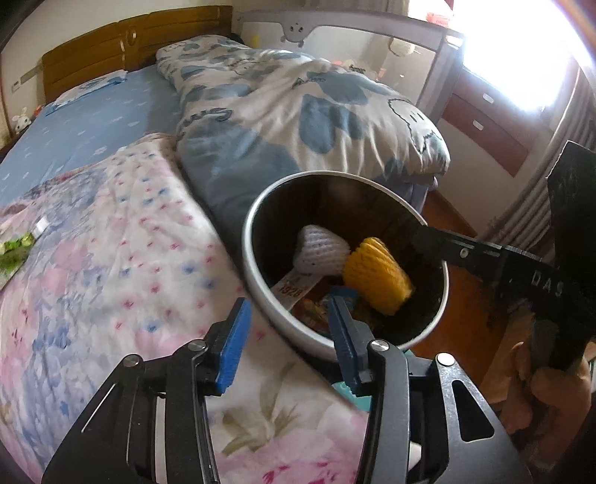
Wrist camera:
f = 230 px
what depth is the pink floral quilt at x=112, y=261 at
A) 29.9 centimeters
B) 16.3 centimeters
B) 16.3 centimeters

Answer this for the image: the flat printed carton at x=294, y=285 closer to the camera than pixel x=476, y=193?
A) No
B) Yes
B) Yes

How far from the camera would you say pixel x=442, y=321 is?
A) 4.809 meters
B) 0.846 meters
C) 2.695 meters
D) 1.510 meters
B) 0.846 meters

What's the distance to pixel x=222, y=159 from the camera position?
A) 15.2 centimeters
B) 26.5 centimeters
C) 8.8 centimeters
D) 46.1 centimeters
B) 26.5 centimeters

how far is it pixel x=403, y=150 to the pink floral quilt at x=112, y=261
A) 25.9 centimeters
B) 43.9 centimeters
B) 43.9 centimeters

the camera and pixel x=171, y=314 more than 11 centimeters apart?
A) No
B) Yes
B) Yes

